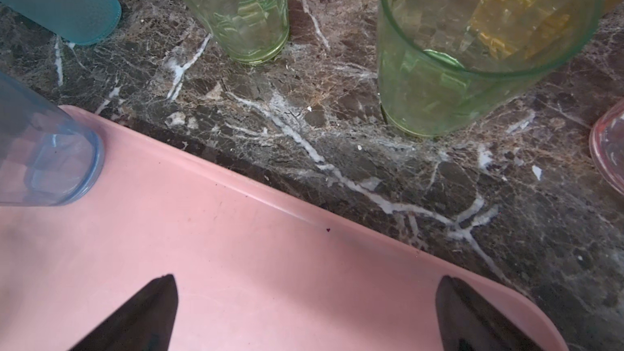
Which way is the frosted tumbler at pixel <4, 150> from the gripper, left or right? Reply in plain English. Should be left.
With depth held fixed, what translation aligns the gripper with the tray at pixel <303, 293> (centimeters)? Reply in plain English. 0.1 centimeters right and 6.5 centimeters down should do it.
What vertical offset, in the gripper frame, lies between the frosted tumbler at pixel <4, 150> and the gripper's approach axis (centimeters)? Reply in plain English. About 1.6 centimeters up.
Please tell me the depth of the frosted tumbler at pixel <4, 150> as seen from the camera. In centimeters, please. Reply in plain English. 14.6 centimeters from the camera.
How much does the wrist need to advance for the fingertips to be even with the tray at pixel <303, 293> (centimeters)? Reply in plain English. Approx. 4.6 centimeters.
